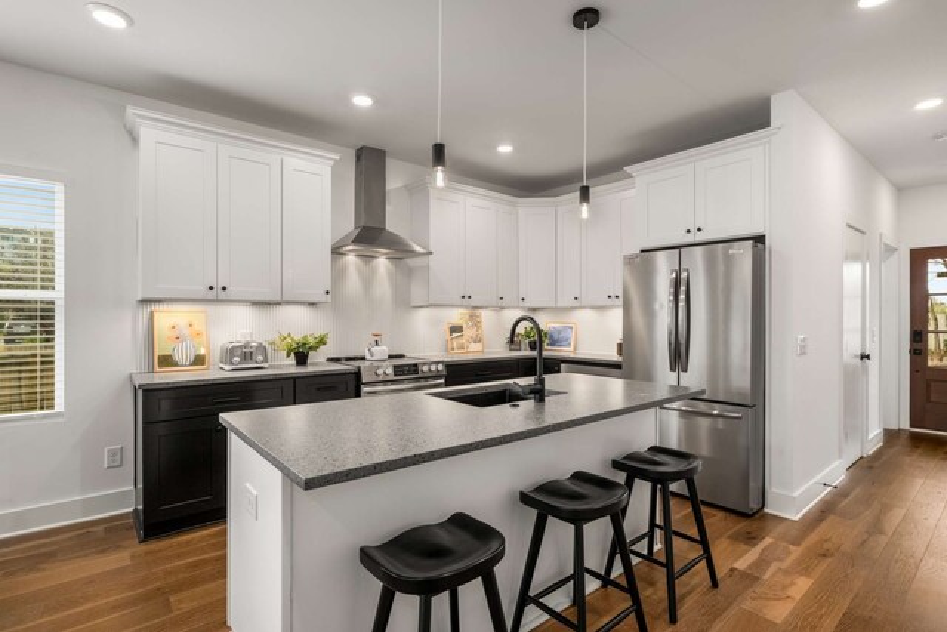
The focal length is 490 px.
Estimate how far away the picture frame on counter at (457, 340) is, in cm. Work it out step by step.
Opposite edges: (456, 322), (456, 353)
Real span ~ 32.9 cm
Span in the image = 353 - 322 = 31 px
Depth = focal length * real span / span in the image = 490 * 32.9 / 31 = 520.0 cm
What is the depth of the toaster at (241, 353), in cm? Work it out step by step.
Opposite edges: (219, 355), (268, 355)
Real span ~ 35.7 cm
Span in the image = 268 - 219 = 49 px
Depth = focal length * real span / span in the image = 490 * 35.7 / 49 = 357.0 cm
